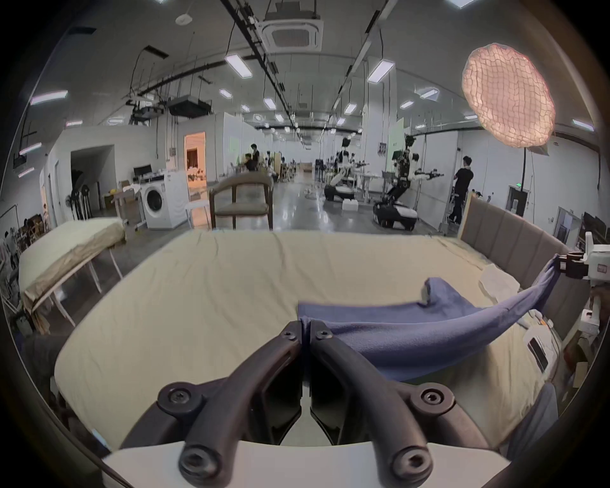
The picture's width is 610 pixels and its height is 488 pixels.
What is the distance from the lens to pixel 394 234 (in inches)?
95.19

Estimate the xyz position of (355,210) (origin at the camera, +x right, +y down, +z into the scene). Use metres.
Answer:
(0.996, -0.672, 3.432)

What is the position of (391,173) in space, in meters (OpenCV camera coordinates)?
(1.754, -1.430, 3.204)

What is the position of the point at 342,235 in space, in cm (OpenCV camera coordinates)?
(21.6, -4.9, 101.6)

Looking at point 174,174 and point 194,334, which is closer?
point 194,334

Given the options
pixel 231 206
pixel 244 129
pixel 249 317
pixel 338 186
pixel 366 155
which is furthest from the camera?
pixel 244 129

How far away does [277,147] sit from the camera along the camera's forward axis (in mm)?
6813

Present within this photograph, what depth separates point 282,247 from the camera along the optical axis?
849 mm

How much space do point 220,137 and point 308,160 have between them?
3.677 m

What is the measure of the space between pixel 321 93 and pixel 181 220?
7.428 meters

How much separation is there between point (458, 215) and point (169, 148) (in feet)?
32.036

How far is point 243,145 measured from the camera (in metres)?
6.461

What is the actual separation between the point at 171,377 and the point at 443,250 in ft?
4.361

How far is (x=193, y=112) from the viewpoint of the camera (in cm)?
467.2

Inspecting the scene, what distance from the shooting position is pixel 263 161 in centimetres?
645.9

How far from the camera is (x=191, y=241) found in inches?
34.22

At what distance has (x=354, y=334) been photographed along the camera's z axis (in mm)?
140

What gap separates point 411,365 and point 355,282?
0.504 metres

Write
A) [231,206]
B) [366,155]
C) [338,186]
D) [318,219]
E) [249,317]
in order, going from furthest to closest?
1. [366,155]
2. [338,186]
3. [318,219]
4. [231,206]
5. [249,317]

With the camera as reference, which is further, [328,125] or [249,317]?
[328,125]

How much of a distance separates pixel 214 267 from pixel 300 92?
331.38 inches

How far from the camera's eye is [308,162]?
23.117 ft

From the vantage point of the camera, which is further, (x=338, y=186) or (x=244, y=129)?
(x=244, y=129)
